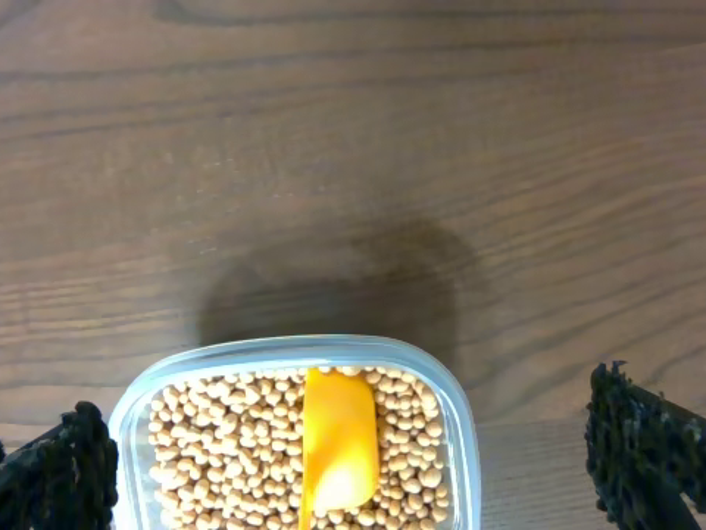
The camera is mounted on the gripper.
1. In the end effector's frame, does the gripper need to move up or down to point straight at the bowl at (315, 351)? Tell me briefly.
The gripper should go down.
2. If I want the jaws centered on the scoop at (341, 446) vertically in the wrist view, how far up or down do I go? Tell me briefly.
Estimate: 87 millimeters down.
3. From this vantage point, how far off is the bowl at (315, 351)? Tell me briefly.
Depth: 207 millimeters.
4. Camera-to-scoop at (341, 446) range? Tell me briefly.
206 millimeters or so.
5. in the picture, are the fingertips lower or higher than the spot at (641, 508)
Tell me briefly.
The fingertips are higher in the picture.
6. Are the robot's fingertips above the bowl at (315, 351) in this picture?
No.
